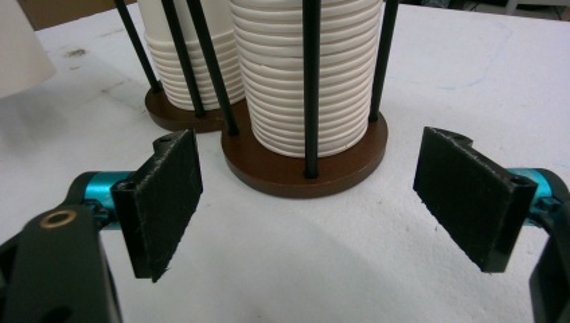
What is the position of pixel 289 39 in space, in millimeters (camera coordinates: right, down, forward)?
(2, -53, 127)

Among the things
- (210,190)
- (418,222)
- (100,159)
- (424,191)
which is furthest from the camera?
(100,159)

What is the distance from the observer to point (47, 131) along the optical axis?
0.238 meters

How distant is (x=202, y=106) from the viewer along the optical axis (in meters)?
0.211

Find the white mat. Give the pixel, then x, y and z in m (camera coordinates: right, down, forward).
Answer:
(323, 268), at (0.017, 0.048, 0.130)

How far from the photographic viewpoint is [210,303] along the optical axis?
12.1 centimetres

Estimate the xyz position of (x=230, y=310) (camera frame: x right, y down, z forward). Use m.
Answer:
(-0.022, 0.061, 0.118)

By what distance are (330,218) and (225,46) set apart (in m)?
0.132

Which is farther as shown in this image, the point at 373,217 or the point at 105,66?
the point at 105,66

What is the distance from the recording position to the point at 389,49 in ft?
0.525

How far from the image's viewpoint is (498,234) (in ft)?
0.238

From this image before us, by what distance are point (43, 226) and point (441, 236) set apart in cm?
14.9

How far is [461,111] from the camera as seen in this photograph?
210mm

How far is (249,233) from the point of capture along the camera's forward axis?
14.8 centimetres

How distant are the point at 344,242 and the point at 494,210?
0.076 m

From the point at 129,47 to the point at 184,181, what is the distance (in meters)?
0.357

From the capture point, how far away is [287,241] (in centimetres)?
14.3

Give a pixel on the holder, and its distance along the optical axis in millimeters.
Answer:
(305, 162), 154 millimeters

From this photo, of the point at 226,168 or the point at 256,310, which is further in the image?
the point at 226,168
